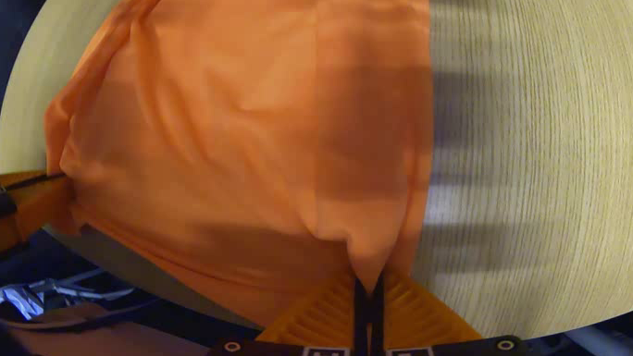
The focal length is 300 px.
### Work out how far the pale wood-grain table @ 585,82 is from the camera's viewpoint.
~11.3 centimetres

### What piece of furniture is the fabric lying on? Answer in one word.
Table

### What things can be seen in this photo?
An orange cloth, a pale wood-grain table, orange and black gripper parts, and some dark clutter with cables beyond the table's edge.

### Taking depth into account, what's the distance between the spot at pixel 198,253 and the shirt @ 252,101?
~10.5 centimetres

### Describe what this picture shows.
A gripper with orange fingers pinches the edge of an orange cloth spread on a pale wood-grain table, while another orange gripper touches the cloth at the left.

